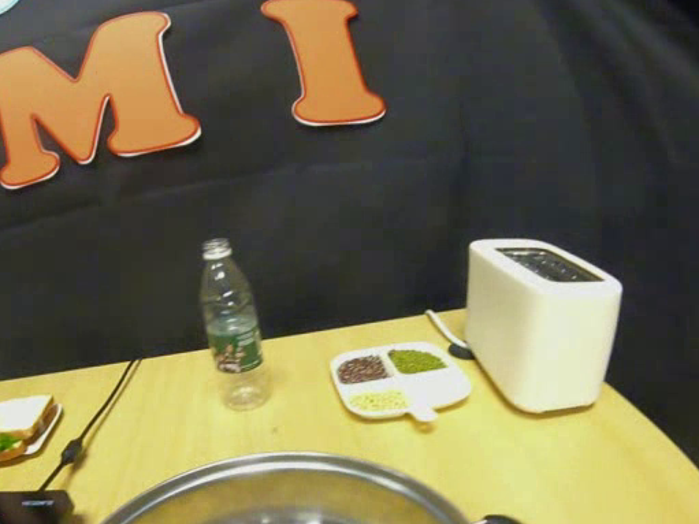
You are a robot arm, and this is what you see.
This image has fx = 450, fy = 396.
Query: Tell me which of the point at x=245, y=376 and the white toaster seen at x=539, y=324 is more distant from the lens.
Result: The point at x=245, y=376
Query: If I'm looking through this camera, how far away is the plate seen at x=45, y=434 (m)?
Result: ~0.386 m
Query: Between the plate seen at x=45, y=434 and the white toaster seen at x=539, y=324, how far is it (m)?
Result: ~0.571 m
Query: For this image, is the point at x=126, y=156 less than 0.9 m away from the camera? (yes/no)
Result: Yes
